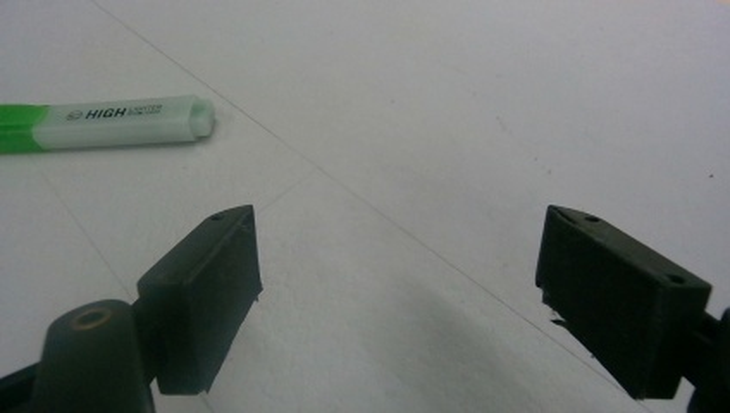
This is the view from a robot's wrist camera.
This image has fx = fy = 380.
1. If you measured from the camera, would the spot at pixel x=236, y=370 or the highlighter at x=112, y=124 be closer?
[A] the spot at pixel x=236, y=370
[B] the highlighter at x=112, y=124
[A] the spot at pixel x=236, y=370
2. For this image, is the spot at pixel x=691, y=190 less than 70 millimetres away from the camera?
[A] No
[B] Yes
[A] No
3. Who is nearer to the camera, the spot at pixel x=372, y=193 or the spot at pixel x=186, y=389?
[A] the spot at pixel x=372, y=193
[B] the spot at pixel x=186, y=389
[B] the spot at pixel x=186, y=389
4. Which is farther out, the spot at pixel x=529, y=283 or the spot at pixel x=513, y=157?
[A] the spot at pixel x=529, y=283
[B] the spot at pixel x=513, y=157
[B] the spot at pixel x=513, y=157
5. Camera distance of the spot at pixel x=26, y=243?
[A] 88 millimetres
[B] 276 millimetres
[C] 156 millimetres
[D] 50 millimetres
[C] 156 millimetres
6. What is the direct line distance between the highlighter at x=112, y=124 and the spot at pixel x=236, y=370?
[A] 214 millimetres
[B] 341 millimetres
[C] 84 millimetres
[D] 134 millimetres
[D] 134 millimetres
